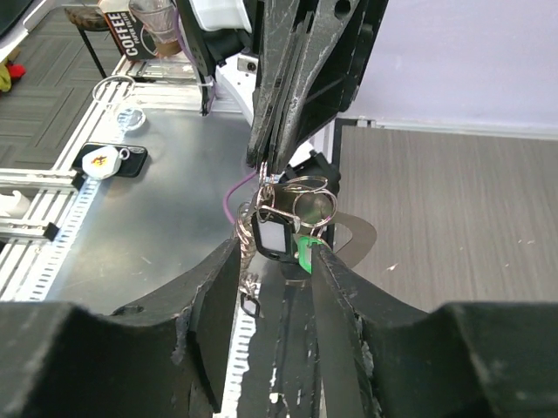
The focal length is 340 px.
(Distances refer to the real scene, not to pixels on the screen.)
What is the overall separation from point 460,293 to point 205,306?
55.9cm

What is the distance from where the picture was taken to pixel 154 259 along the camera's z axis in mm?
598

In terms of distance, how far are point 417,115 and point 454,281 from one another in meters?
0.419

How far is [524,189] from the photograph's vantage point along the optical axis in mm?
631

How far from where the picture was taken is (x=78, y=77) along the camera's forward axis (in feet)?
7.063

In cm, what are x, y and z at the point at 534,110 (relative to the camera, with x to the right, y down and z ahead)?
(55.4, -21.5, 73.5)

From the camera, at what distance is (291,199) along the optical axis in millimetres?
168

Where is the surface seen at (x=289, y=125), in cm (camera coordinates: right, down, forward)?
(0.4, -3.8, 15.8)

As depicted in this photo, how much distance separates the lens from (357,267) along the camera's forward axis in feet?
1.878

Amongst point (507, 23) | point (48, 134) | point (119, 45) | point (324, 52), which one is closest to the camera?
point (324, 52)

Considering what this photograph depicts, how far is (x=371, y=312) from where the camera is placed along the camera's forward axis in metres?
0.073

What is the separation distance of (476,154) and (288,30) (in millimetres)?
649

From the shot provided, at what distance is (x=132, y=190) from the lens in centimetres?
68.1

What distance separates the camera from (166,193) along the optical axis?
67.1 cm

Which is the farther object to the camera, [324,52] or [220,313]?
[324,52]

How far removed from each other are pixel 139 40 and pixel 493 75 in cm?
81.9

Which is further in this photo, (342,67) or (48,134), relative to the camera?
(48,134)

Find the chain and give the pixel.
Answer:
(242, 228)
